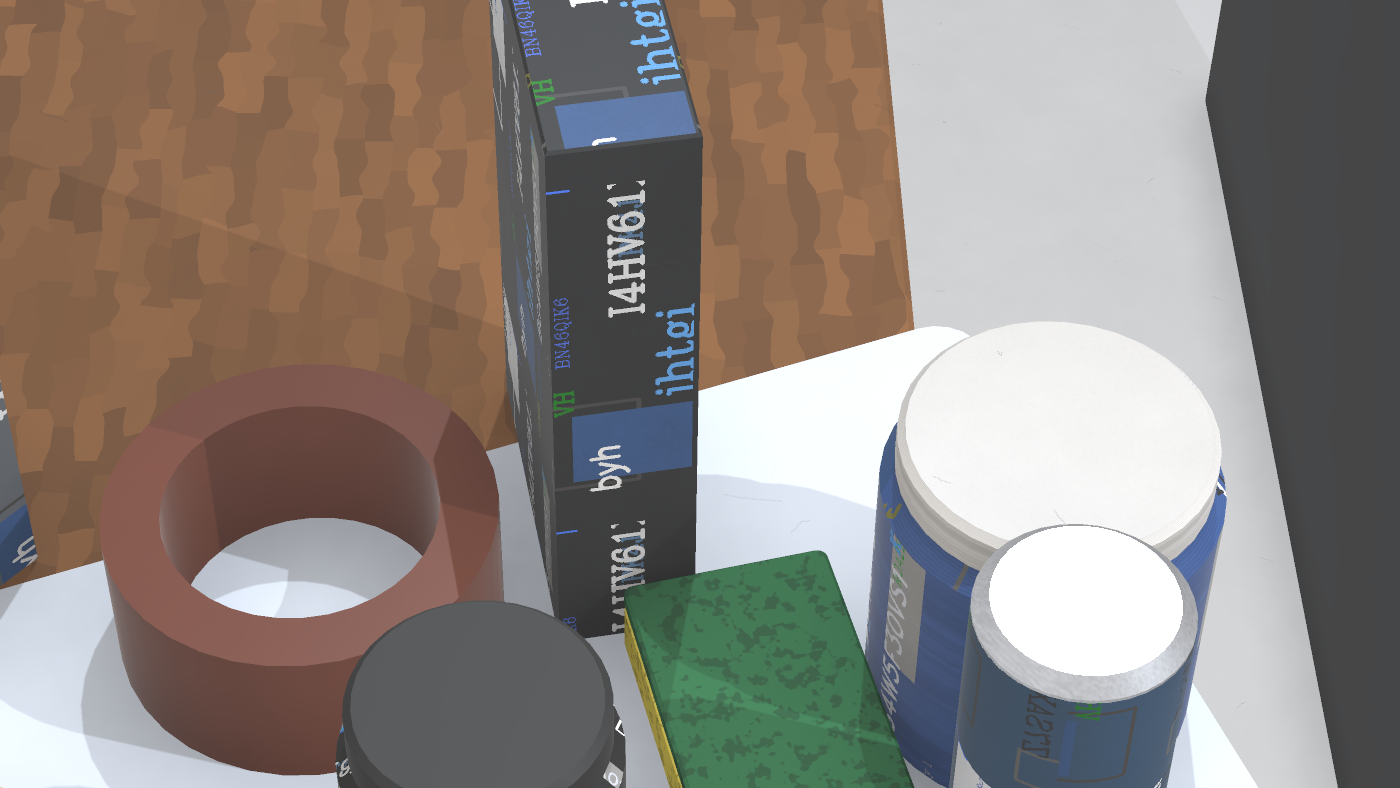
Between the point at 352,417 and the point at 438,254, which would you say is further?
the point at 438,254

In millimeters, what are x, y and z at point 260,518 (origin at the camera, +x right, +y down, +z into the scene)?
(-127, 36, 948)

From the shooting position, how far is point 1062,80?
2.422m

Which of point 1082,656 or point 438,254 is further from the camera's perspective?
point 438,254

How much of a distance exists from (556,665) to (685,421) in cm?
11.4

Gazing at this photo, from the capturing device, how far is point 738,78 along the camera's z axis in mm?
1086

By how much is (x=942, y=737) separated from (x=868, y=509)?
0.350ft

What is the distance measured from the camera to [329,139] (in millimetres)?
1063

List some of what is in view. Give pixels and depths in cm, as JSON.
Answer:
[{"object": "box", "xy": [600, 291], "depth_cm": 82.3}]

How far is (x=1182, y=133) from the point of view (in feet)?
7.822

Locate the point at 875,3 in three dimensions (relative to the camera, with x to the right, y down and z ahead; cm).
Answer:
(5.9, -13.2, 111.2)

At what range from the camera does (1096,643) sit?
0.755 m

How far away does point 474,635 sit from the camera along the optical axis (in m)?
0.776

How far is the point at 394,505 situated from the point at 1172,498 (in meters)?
0.237

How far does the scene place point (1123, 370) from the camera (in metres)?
0.851

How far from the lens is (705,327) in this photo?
1.008 m

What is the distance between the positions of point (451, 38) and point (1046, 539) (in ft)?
1.287

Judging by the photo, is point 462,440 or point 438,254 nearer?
point 462,440
